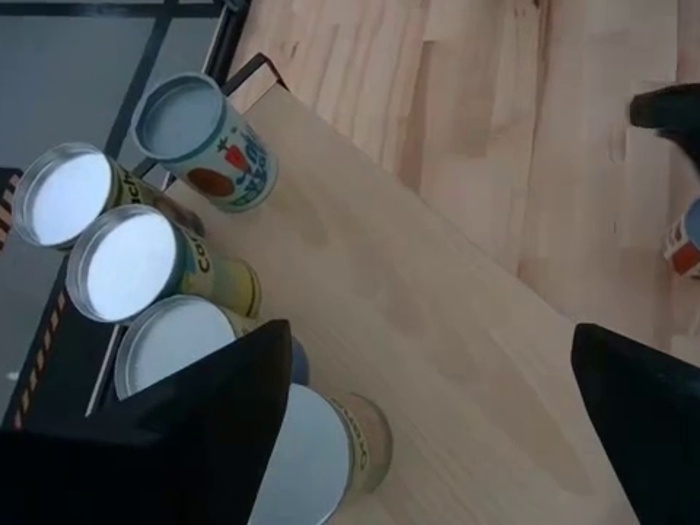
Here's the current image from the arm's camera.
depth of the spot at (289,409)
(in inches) Roughly 8.5in
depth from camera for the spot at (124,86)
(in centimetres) Roughly 190.4cm
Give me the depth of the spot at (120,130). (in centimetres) Roughly 183.5cm
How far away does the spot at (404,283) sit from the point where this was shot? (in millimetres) Roughly 321mm
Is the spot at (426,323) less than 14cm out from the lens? No
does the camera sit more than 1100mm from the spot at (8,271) Yes
